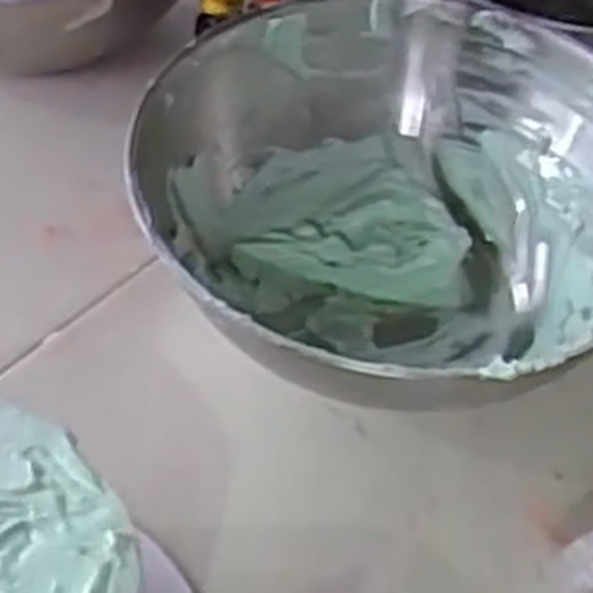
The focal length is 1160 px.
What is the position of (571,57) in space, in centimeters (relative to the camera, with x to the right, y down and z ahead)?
(13.7, -11.9, 56.8)

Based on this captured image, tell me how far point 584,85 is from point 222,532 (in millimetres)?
271

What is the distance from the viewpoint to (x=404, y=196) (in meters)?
0.603

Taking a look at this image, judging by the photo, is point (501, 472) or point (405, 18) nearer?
point (501, 472)

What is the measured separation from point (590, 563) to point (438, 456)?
87 mm

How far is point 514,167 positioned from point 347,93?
9.5cm

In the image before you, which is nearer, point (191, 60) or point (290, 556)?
point (290, 556)

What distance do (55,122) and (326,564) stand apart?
0.305m

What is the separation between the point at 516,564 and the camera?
1.573ft

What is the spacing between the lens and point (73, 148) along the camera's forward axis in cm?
63.3

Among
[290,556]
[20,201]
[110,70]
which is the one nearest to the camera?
[290,556]

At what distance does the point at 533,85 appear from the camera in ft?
1.904

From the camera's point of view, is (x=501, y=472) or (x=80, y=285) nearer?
(x=501, y=472)

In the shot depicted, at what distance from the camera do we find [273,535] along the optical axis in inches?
19.17

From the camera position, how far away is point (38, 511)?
1.263 feet

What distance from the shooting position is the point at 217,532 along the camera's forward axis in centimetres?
48.6

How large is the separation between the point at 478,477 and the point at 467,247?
12.5 cm

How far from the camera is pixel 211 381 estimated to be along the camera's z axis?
0.532 m

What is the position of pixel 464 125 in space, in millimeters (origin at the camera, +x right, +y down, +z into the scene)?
(88, -90, 605)

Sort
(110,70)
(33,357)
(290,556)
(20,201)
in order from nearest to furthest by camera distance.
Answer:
1. (290,556)
2. (33,357)
3. (20,201)
4. (110,70)

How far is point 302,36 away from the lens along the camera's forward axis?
58.3 cm

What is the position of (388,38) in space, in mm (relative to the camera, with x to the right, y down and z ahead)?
(47, -133, 592)

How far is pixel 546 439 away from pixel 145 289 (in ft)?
0.657
